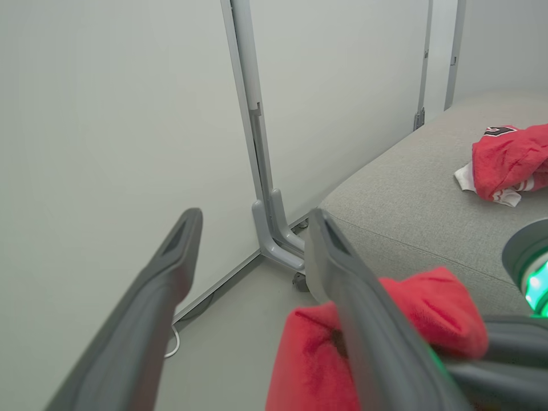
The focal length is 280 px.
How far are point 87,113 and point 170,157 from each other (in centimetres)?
17.3

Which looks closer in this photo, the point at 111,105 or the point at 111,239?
the point at 111,105

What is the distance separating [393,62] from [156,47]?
102.1 cm

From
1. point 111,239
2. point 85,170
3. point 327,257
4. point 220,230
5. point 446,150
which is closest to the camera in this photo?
point 327,257

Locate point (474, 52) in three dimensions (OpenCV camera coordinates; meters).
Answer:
(0.928, -0.708, 1.261)

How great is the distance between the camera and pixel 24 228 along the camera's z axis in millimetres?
427

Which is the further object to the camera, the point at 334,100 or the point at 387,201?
the point at 334,100

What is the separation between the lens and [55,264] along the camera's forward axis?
47.5 cm

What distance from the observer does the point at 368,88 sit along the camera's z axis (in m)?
1.070

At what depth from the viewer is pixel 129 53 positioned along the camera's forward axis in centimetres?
46.5

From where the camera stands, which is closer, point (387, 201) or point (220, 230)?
point (387, 201)

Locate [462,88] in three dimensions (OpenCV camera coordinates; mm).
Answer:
(938, -583, 1369)

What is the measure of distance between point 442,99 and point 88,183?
1.651 m

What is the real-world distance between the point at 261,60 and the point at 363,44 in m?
0.502

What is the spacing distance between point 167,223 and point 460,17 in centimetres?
153.4

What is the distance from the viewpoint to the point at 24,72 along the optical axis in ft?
1.222

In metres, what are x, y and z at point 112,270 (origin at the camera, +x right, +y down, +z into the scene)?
(-0.329, 0.132, 0.555)

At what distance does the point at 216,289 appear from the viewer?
0.857 m

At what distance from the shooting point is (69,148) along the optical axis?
442mm

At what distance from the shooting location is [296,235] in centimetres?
91.7

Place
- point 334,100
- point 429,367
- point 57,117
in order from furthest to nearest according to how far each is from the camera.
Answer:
point 334,100 > point 57,117 > point 429,367

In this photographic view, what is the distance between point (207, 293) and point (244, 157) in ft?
1.267

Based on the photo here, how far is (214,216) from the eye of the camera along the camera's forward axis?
710 mm
